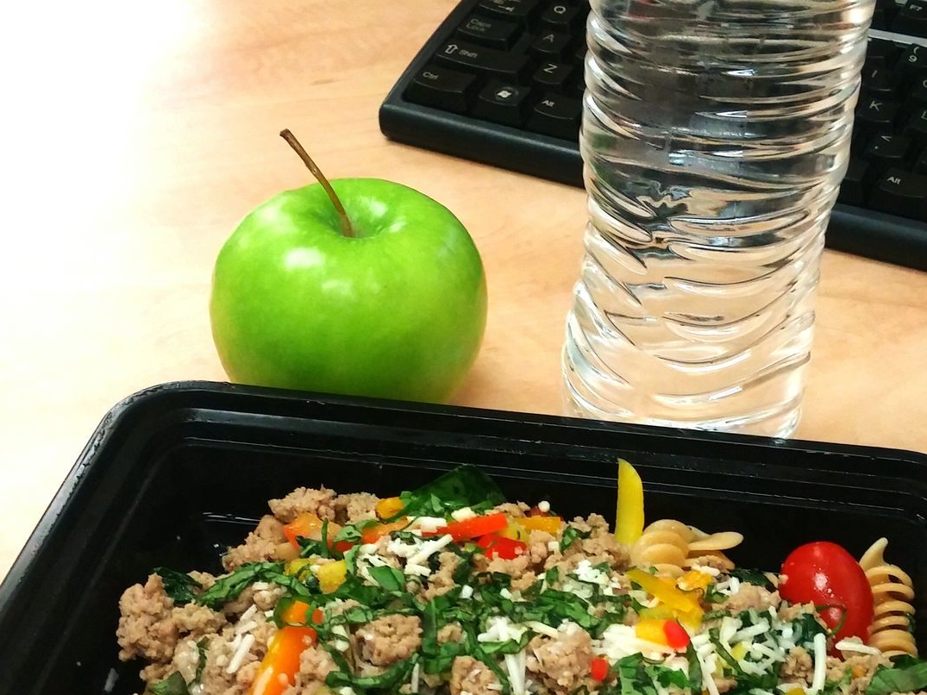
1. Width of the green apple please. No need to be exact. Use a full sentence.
The green apple has a width of 8 cm.
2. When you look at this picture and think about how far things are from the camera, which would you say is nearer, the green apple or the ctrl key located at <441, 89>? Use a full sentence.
Out of the green apple and the ctrl key located at <441, 89>, closest to the camera is the green apple.
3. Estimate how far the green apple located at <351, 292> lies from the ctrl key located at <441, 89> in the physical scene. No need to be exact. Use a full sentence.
A string stretched from the ctrl key located at <441, 89> to the green apple located at <351, 292> would measure 15 cm.
